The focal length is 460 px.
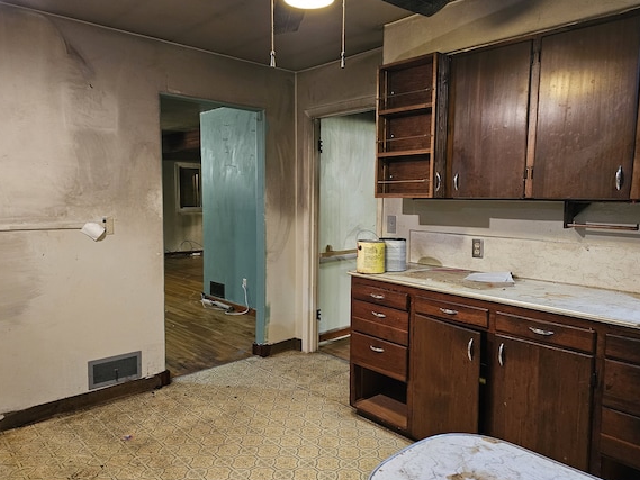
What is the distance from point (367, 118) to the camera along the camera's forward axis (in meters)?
4.55

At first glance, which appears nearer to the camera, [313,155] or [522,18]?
[522,18]

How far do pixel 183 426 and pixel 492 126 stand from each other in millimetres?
2431

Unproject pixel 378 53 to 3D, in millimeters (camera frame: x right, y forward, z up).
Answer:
(428, 3381, 1364)

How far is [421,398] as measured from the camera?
245 cm

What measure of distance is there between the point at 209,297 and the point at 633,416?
489 centimetres

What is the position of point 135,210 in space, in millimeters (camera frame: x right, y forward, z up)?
(-1249, 3156, 198)

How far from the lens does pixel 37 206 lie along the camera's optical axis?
9.12 feet

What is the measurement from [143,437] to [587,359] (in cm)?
231

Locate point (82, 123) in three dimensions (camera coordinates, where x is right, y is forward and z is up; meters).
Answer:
(-1.48, 2.91, 0.73)

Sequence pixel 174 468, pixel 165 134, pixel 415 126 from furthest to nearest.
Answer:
pixel 165 134, pixel 415 126, pixel 174 468

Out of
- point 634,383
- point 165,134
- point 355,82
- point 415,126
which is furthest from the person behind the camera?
point 165,134

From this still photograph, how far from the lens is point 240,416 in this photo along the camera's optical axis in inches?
113

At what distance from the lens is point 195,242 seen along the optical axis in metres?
10.1

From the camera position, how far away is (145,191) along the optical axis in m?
3.20

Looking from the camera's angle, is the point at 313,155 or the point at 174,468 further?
the point at 313,155

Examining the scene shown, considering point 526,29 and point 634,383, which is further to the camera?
point 526,29

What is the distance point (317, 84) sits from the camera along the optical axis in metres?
3.84

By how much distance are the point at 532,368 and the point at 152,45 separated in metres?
3.04

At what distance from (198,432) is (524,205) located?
2252 mm

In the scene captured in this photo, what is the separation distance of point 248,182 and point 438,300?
3222 mm

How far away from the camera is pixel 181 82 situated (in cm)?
333

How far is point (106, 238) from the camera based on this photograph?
304 centimetres
